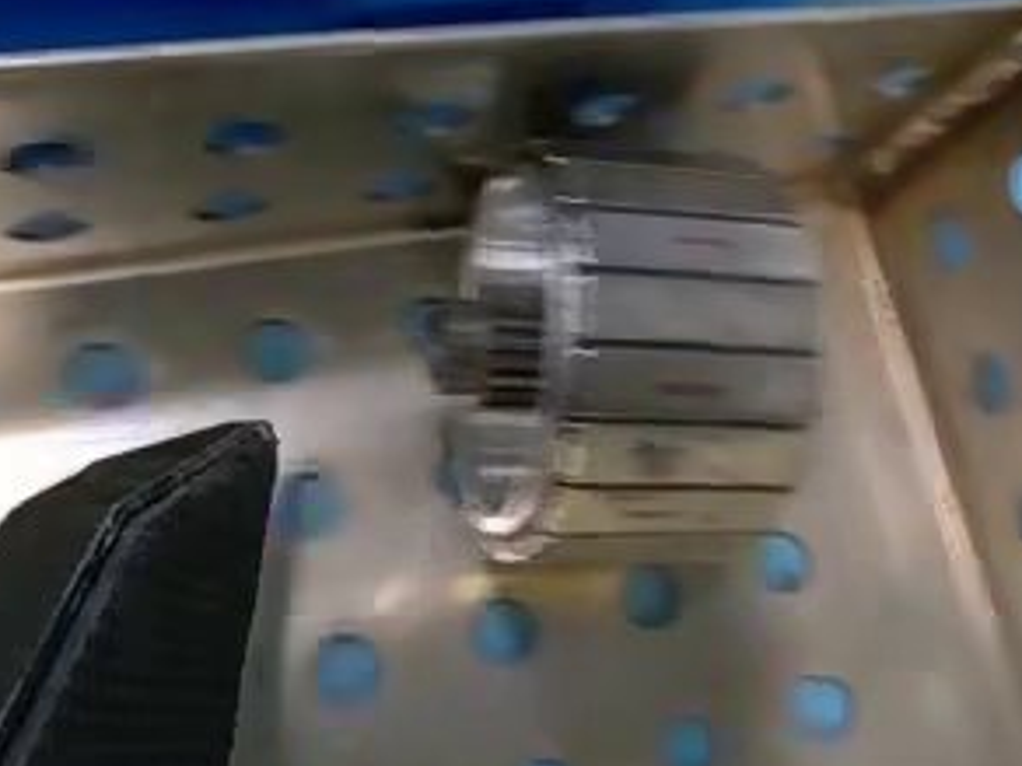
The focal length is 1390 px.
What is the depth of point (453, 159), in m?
0.117
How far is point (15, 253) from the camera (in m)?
0.112
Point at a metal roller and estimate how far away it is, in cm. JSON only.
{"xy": [624, 355], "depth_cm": 10.2}
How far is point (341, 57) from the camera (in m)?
0.095
